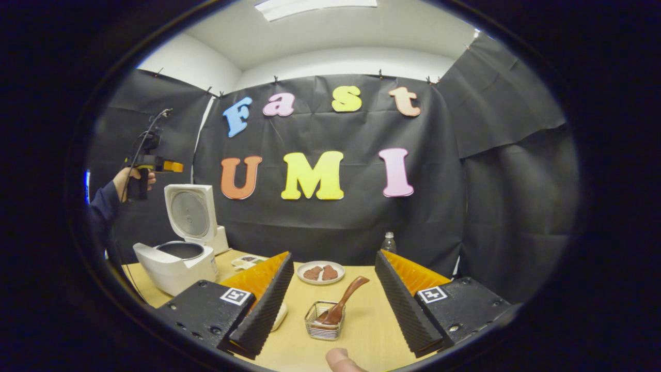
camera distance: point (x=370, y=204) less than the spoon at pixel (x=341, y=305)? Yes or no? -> no
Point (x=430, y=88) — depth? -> 0.806m, roughly.
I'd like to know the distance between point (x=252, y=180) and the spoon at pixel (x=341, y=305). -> About 0.863m, straight-line.
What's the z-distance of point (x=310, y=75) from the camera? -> It's about 0.927m away.
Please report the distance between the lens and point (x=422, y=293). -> Roughly 0.064m.
